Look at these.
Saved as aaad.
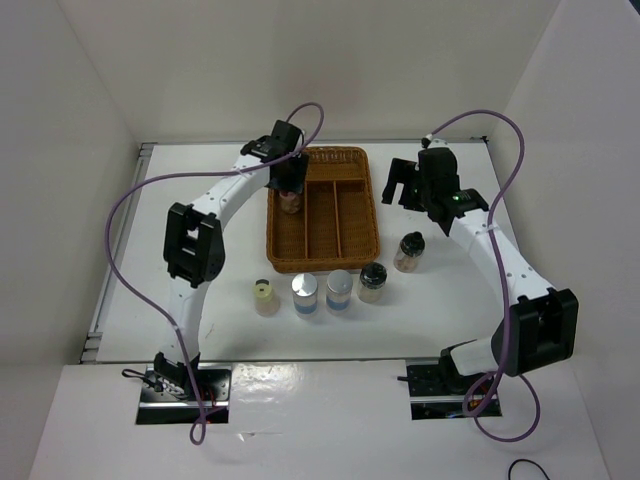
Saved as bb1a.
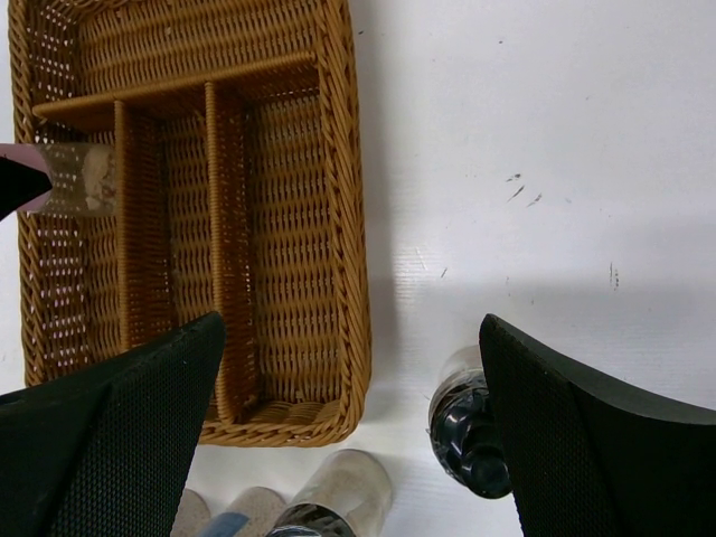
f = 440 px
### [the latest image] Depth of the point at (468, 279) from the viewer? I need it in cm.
32.9

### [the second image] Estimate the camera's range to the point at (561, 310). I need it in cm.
31.2

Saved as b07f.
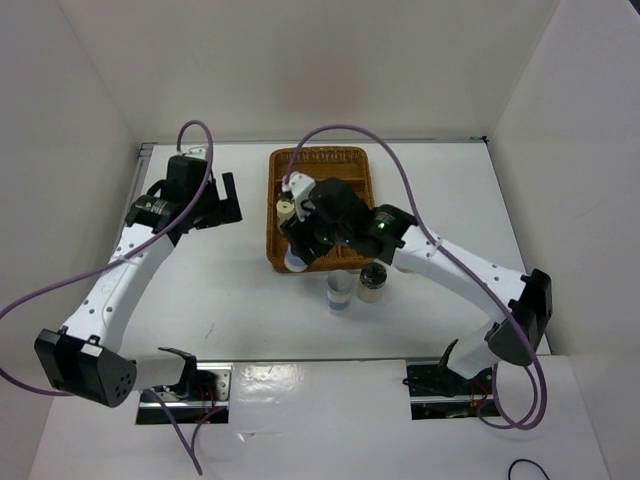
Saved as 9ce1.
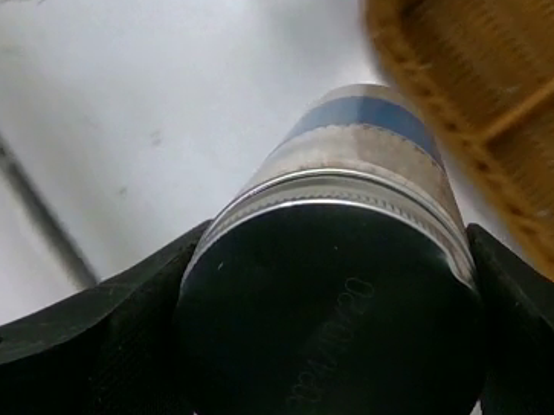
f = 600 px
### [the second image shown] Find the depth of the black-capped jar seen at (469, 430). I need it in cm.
21.3

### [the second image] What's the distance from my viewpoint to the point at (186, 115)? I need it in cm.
37.9

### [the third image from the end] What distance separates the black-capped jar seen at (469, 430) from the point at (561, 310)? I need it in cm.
14.1

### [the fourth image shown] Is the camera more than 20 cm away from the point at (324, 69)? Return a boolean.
true

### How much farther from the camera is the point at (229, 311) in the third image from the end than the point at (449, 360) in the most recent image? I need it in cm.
22.6

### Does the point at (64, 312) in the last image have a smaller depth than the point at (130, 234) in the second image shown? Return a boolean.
true

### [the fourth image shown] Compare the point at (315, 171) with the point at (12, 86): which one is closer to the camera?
point at (315, 171)

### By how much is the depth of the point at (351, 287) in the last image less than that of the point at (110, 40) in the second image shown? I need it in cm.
30.7

